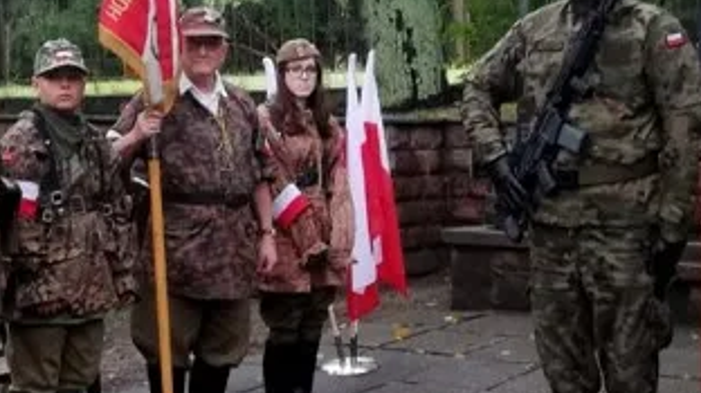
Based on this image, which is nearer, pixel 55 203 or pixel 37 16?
pixel 55 203

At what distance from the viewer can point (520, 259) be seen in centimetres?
1035

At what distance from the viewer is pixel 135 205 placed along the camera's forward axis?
6.55 m

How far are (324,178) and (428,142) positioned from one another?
5180 millimetres

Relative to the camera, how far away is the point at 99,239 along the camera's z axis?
602cm

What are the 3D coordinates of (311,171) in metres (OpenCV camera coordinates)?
(-0.17, -0.11, 7.24)

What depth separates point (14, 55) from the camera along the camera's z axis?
67.1 ft

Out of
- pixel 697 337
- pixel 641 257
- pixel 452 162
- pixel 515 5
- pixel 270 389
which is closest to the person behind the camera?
pixel 641 257

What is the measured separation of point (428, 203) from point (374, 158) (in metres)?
3.42

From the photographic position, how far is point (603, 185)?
576cm

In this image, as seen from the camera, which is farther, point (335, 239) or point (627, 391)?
point (335, 239)

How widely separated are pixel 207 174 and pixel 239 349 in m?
0.73

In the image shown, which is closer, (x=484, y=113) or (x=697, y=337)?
(x=484, y=113)

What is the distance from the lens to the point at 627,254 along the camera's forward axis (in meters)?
5.74

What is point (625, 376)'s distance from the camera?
5.76m

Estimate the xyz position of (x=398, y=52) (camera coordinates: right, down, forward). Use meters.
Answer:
(0.39, -1.16, 13.58)

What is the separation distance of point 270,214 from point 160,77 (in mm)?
863

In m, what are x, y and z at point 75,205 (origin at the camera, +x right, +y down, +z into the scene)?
(-0.97, 0.03, 5.96)

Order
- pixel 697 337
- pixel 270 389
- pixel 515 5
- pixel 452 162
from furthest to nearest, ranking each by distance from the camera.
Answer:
pixel 515 5
pixel 452 162
pixel 697 337
pixel 270 389

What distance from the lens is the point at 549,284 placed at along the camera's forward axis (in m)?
5.93

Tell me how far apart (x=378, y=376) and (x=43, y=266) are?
9.72 feet

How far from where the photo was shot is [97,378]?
6318 millimetres

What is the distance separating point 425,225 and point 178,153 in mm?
6057
